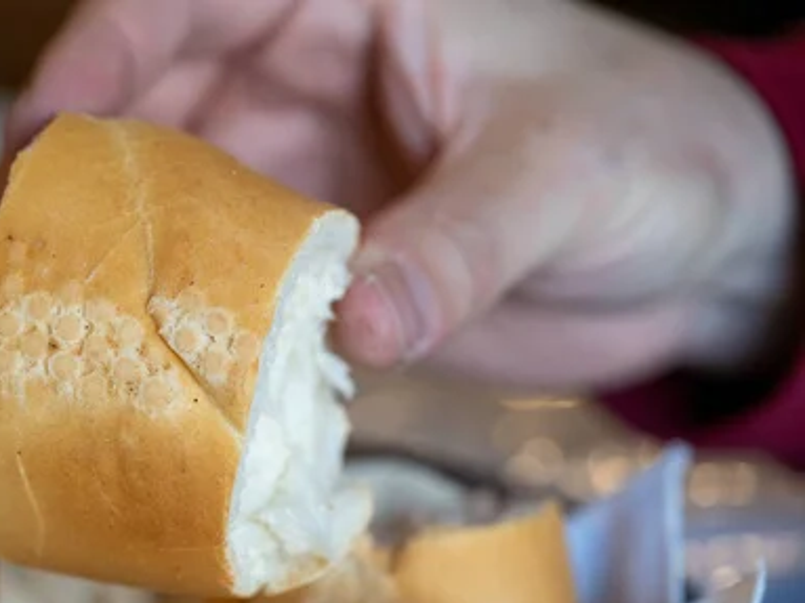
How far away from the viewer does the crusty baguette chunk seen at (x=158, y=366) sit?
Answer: about 33.4cm
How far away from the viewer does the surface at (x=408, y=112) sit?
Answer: about 47.3cm
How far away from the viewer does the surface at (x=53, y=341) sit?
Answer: about 33.6cm
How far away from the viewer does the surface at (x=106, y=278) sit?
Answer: about 33.7cm
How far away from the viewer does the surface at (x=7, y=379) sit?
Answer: about 33.8cm
